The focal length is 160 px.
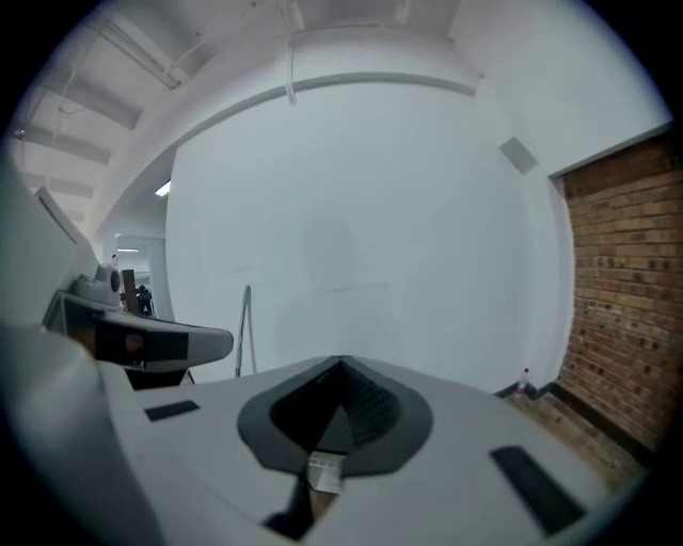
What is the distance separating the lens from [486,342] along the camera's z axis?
2.145ft

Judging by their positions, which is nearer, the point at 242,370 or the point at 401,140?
the point at 401,140

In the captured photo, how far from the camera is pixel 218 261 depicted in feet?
2.39

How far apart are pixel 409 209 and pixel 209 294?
1.11m

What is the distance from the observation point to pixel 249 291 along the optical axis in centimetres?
71.6

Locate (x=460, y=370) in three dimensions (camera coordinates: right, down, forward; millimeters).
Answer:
(626, 512, 669)

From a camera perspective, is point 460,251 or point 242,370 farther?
point 242,370

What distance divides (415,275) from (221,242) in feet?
3.20

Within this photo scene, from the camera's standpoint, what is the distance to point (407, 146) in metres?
0.63

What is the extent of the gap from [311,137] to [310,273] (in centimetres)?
69.4

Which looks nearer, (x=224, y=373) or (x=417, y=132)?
(x=417, y=132)

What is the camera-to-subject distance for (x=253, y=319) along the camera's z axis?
0.73 meters

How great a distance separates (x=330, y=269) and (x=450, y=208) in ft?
2.07

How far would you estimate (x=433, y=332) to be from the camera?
2.203 ft

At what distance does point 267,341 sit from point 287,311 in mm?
204

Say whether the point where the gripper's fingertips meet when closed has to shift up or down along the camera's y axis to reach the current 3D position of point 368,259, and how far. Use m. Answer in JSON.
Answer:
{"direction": "up", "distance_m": 0.117}

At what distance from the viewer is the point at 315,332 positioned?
27.81 inches

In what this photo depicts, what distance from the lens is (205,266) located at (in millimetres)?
736

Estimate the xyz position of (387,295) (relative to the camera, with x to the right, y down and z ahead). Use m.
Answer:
(0.195, 0.093, 0.679)

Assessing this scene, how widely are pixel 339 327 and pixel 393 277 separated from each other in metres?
0.32

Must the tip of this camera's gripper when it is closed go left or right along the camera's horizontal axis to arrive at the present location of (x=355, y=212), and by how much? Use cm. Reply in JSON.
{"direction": "right", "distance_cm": 6.3}

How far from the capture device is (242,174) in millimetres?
696

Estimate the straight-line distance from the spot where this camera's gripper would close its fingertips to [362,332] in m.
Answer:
0.63

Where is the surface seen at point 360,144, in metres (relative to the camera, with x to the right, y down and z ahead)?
(0.083, -0.628, 0.649)

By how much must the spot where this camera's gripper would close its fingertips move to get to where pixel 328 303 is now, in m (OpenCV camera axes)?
(-0.058, 0.074, 0.591)
